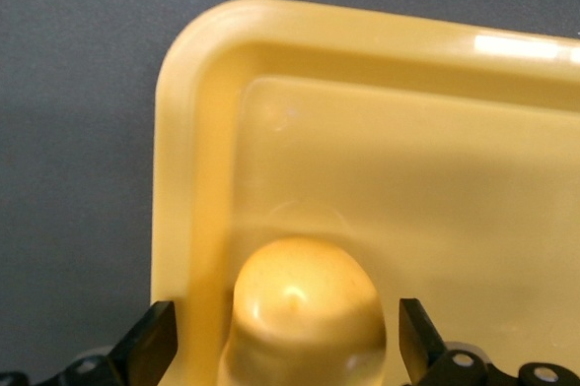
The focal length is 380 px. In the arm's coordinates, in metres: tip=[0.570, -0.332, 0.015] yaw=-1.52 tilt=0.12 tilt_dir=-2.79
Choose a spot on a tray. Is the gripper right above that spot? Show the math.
Tray: at (453, 152)
Spot straight below the gripper: (288, 324)
Gap right in the picture ≈ 0.074 m
Gap up in the picture ≈ 0.071 m
Picture right, in the arm's axes = (cos(yaw), sin(yaw)) = (cos(-1.52), sin(-1.52)) = (0.051, -0.999)
Picture up, in the arm's axes = (-sin(yaw), cos(yaw)) = (0.999, 0.051)
Move = gap right * picture right + gap up * picture up = 0.074 * (0.051, -0.999) + 0.071 * (0.999, 0.051) = (0.075, -0.070) m
Goal = tip + move = (0.570, -0.332) + (0.075, -0.070) = (0.645, -0.402) m
Length of the move = sqrt(0.075^2 + (-0.070)^2) = 0.103 m
Lined up (within 0.02 m)? 0.103 >= 0.02, so no
